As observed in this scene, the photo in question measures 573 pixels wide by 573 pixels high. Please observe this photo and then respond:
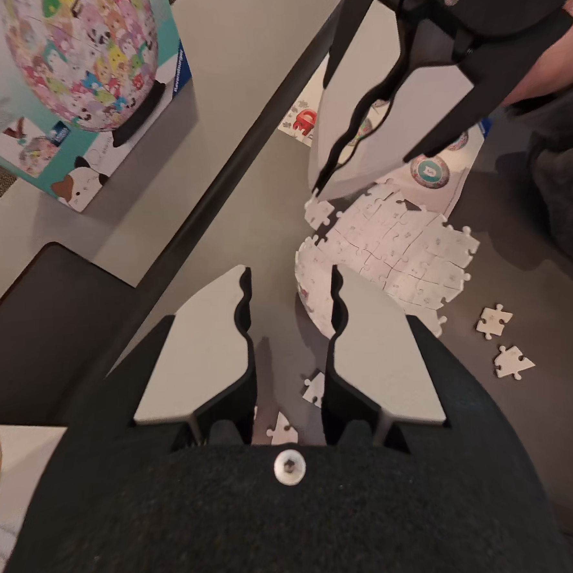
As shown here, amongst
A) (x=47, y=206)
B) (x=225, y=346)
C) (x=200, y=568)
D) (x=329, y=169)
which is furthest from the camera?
(x=47, y=206)

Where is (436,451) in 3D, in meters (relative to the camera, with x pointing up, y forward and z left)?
(-0.035, 0.054, -0.032)

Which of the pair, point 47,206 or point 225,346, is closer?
point 225,346

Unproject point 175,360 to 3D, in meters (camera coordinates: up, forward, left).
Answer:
(-0.021, 0.076, 0.032)

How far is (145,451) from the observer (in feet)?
0.183

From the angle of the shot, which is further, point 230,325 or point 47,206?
point 47,206

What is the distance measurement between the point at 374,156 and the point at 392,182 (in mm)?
158

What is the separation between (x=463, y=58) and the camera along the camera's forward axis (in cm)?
11.7

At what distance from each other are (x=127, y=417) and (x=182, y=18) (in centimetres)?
42.3

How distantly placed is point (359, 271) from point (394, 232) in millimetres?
48

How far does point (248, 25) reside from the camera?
305 mm

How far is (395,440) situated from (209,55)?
0.396m

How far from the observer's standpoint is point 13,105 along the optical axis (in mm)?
173

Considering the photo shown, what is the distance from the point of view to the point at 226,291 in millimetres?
105

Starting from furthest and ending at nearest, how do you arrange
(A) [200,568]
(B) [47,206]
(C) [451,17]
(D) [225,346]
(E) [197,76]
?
(E) [197,76] → (B) [47,206] → (C) [451,17] → (D) [225,346] → (A) [200,568]

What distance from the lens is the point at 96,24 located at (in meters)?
0.189

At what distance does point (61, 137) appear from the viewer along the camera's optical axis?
0.208m

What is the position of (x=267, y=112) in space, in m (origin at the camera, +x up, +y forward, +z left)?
(0.192, 0.288, 0.021)

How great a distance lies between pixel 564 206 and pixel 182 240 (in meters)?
0.366

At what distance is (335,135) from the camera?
150 millimetres

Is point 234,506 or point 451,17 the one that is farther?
point 451,17

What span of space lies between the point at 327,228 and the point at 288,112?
152mm

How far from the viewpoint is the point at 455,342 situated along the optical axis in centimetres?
25.7
